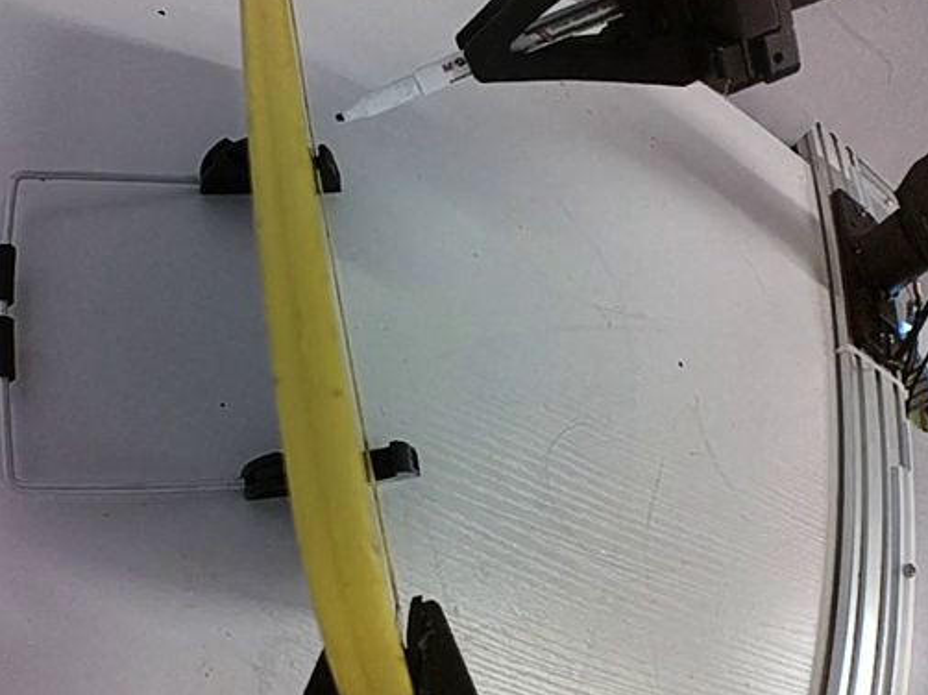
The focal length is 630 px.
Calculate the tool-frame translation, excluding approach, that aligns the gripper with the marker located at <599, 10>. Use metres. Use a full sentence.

The alignment correction needed for the marker located at <599, 10> in the gripper's frame is 0.070 metres right and 0.095 metres up.

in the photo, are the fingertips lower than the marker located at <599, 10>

Yes.

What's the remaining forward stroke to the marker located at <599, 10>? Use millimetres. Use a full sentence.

The approach-axis offset between the TCP and the marker located at <599, 10> is 158 millimetres.

